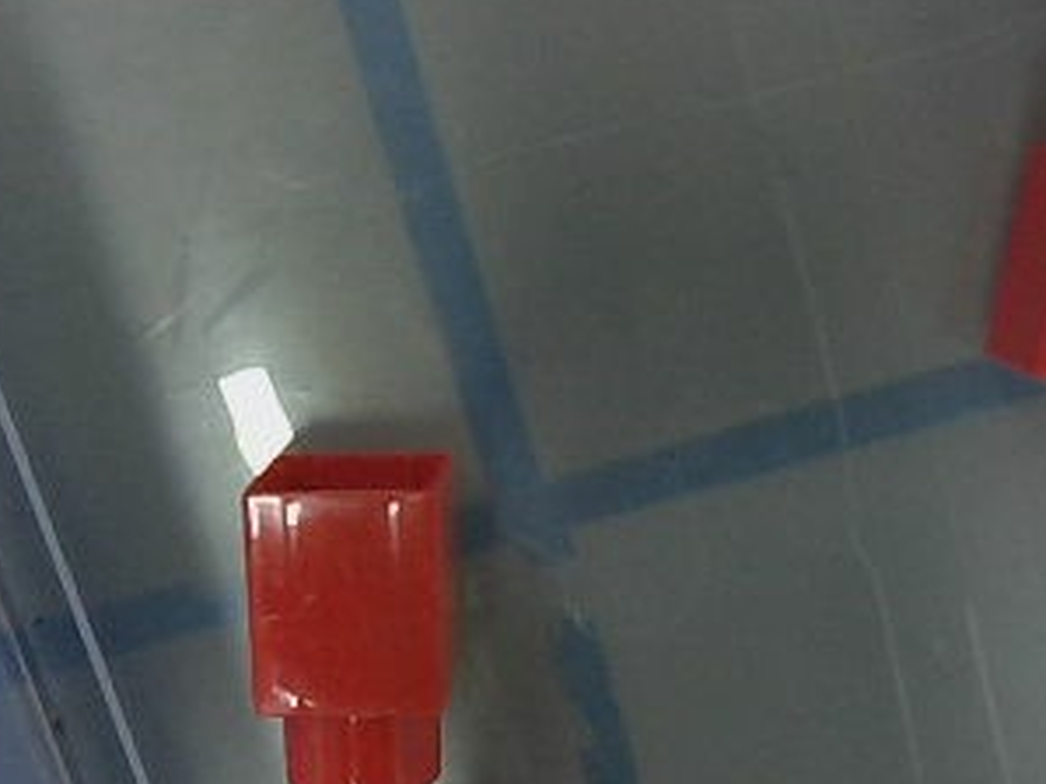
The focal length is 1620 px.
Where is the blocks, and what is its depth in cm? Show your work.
Position in the image: (351, 607)
Endpoints: (250, 633), (456, 633)
Size in the image = 456 - 250 = 206 px
True size ~ 3.2 cm
Distance = focal length * true size / size in the image = 1620 * 3.2 / 206 = 25.2 cm
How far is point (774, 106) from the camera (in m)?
0.27
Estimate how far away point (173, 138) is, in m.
0.27
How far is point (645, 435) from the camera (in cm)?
28.5
